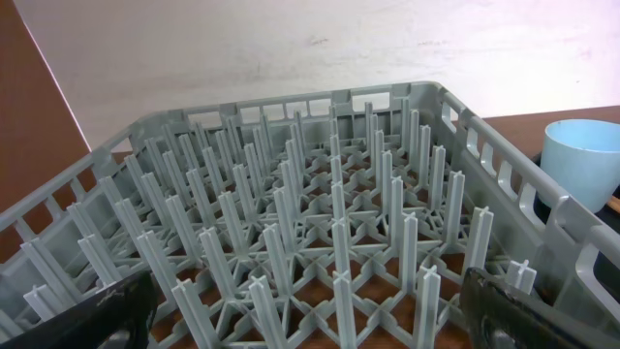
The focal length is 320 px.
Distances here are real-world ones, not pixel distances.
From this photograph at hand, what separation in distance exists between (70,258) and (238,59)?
1.309 ft

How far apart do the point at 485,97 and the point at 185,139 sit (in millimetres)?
533

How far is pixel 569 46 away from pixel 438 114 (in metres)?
0.279

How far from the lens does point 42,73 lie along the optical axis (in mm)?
587

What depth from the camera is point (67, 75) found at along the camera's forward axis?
60.2 cm

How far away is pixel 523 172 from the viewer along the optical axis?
260 millimetres

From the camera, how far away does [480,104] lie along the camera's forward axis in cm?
57.5

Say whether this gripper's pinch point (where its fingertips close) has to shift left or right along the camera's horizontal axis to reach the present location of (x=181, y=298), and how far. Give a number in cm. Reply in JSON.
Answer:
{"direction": "left", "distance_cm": 8.3}

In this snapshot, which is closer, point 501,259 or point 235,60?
point 501,259

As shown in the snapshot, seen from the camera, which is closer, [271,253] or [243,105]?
[271,253]

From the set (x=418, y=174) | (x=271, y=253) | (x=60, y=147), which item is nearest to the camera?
(x=271, y=253)

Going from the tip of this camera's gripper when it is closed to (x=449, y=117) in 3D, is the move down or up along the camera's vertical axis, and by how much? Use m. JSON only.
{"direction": "up", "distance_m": 0.113}

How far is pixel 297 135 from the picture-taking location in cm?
50.3

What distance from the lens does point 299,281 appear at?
29.3 centimetres

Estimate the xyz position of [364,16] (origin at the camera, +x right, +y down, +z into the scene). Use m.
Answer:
(0.089, -0.262, 0.518)

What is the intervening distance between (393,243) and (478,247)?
8.4 centimetres

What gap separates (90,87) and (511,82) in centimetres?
79.2

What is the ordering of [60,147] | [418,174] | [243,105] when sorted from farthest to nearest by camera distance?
[60,147]
[243,105]
[418,174]

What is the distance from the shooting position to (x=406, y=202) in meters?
0.380

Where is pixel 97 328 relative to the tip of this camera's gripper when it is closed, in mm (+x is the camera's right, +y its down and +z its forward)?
(-47, 1, -25)

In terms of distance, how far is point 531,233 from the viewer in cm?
25.3

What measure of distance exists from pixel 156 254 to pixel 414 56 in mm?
497

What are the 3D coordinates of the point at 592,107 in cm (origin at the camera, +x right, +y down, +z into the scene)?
(51.0, -12.4, 56.4)

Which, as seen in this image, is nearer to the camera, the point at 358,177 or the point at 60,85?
the point at 358,177

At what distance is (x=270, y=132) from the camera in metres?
0.522

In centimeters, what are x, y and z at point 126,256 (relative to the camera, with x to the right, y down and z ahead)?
(-21.5, 9.4, 36.3)

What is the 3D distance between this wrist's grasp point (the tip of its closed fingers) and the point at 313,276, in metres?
0.215
